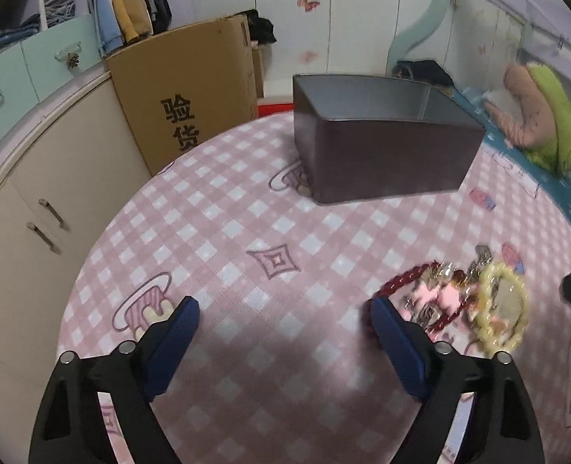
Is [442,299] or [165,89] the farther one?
[165,89]

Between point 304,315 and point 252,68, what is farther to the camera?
point 252,68

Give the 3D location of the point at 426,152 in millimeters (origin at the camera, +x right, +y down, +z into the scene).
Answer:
(97, -55, 139)

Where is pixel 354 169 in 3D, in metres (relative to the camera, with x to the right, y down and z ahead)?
(0.044, -0.041, 0.147)

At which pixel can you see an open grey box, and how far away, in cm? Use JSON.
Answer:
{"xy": [380, 137], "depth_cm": 12.8}

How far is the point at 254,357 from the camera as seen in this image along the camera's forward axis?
11.2 centimetres

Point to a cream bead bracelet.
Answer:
(504, 308)

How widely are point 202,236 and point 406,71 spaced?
4.490 feet

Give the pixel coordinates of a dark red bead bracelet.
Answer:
[407, 281]

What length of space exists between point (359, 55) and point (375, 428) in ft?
5.195

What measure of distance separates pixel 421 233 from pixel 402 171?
4.6 centimetres

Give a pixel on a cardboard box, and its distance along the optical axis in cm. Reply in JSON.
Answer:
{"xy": [185, 90], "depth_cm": 61.7}

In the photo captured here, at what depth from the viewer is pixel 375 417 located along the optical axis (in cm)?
8.8

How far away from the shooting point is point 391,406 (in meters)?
0.090

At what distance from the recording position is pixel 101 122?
1.784 feet

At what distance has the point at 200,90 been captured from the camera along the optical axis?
2.052 ft

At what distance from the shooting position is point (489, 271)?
115mm

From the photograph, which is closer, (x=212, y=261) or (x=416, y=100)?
(x=212, y=261)

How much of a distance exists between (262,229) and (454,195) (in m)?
0.169

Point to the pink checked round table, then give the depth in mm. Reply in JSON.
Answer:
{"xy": [247, 222], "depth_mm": 165}

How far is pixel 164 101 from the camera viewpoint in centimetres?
63.4

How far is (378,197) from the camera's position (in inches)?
6.79
